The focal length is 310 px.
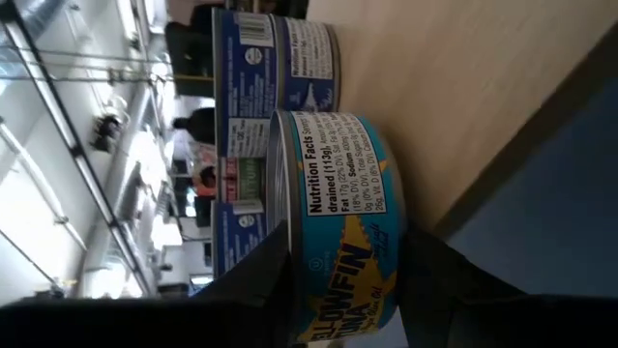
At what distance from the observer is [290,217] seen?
0.271 ft

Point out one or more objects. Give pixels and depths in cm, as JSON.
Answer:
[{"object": "teal tin", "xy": [337, 232], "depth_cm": 8.4}]

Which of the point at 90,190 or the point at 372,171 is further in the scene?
the point at 90,190

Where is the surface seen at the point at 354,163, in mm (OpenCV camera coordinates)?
(13, -3, 91)

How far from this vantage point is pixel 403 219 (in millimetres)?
90

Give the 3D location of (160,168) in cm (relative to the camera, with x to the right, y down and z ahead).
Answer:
(-209.5, -7.5, 440.5)

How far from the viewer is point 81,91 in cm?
346.8

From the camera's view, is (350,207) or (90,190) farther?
(90,190)

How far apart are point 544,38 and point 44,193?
156.84 inches

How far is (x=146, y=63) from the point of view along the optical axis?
13.660ft

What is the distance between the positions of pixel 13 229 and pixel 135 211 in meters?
1.472

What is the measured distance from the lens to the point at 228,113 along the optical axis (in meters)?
0.163

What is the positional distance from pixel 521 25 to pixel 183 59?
9.583 feet

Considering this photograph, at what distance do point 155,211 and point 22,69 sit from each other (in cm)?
228.1

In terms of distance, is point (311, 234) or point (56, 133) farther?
point (56, 133)

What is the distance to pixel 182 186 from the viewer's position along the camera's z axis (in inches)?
180.34

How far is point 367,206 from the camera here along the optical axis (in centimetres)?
8.7

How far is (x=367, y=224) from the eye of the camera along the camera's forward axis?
0.086 m
